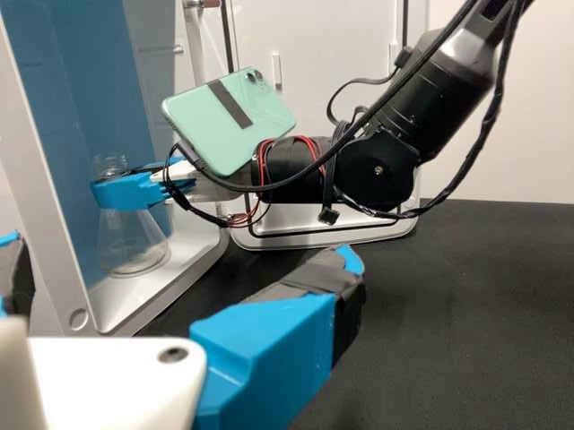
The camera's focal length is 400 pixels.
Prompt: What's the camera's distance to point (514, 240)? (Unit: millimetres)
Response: About 543 mm from the camera.

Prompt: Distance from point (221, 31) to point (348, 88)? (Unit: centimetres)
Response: That's roughly 16.6 cm.

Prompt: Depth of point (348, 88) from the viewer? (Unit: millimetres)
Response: 506 mm from the camera.

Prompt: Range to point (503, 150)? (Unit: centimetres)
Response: Roughly 62.5 cm.

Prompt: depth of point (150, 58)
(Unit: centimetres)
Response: It's roughly 49.6 cm from the lens.

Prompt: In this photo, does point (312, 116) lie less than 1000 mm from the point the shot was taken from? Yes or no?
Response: yes

